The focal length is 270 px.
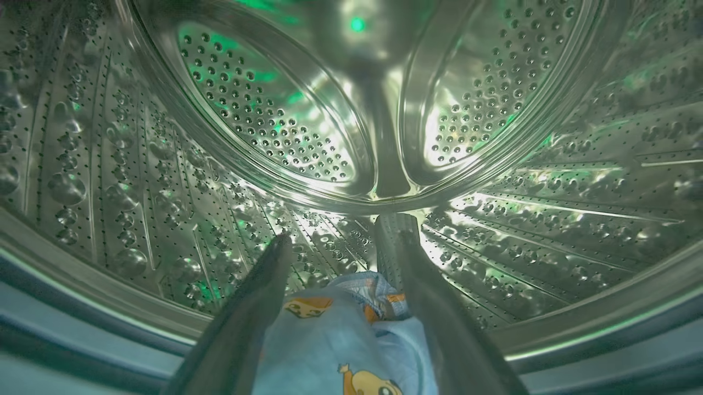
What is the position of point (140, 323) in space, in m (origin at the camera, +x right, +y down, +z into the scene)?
(-0.126, 0.078, 0.158)

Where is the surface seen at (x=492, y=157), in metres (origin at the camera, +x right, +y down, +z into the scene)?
(0.179, -0.046, 0.336)

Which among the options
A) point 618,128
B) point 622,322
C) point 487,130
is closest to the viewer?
point 622,322

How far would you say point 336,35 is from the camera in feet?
0.971

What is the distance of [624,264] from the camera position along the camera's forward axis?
0.198 meters

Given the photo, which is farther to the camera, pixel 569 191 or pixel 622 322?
pixel 569 191

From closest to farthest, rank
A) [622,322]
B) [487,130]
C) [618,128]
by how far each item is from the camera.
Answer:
[622,322], [618,128], [487,130]

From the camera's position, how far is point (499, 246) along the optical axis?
29.9cm

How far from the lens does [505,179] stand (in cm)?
32.5

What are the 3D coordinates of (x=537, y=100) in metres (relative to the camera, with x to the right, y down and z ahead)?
(0.208, -0.104, 0.292)

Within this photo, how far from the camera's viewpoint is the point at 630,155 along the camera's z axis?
0.713 feet

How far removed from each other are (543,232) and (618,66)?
0.168 m

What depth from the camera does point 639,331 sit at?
0.381ft

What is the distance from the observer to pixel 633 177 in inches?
8.34

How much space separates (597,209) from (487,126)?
0.145 meters

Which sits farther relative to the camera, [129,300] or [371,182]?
[371,182]

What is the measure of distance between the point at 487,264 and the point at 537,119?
0.173m

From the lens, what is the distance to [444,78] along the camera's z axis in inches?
12.48

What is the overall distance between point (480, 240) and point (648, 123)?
0.606 ft

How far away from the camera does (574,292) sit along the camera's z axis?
0.718 feet

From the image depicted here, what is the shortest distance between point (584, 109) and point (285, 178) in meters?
0.349

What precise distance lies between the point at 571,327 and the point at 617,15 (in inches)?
10.65

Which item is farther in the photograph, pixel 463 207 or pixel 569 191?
pixel 463 207
